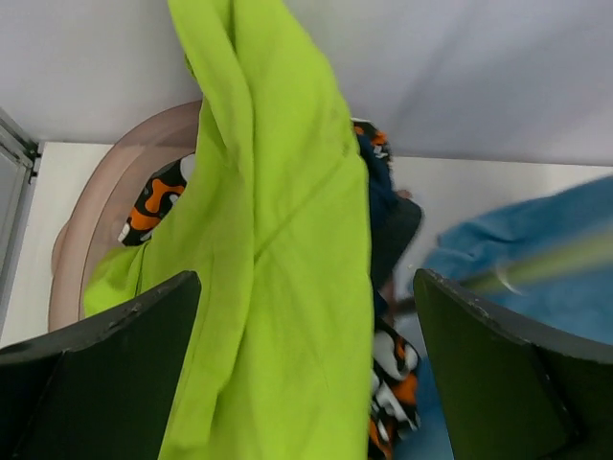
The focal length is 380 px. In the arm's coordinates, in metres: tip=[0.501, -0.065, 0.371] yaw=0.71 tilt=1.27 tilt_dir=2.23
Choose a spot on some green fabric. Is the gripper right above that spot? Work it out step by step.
Green fabric: pixel (278, 287)
Going straight down, the gripper lands at: (277, 323)
Gap right in the picture ≈ -0.001 m
Gap up in the picture ≈ 0.026 m
Picture right, in the arm's axes = (cos(yaw), sin(yaw)) = (cos(0.71), sin(0.71)) = (0.758, 0.652)
Picture up, in the arm's axes = (-sin(yaw), cos(yaw)) = (-0.652, 0.758)
Move = gap right × picture right + gap up × picture up = -0.001 × (0.758, 0.652) + 0.026 × (-0.652, 0.758) = (-0.018, 0.019) m
Target = tip + move = (0.501, -0.065) + (-0.018, 0.019) = (0.483, -0.046) m
Distance to move = √((-0.018)² + 0.019²) = 0.026 m
Lined up (within 0.02 m)? 0.026 ≥ 0.02, so no
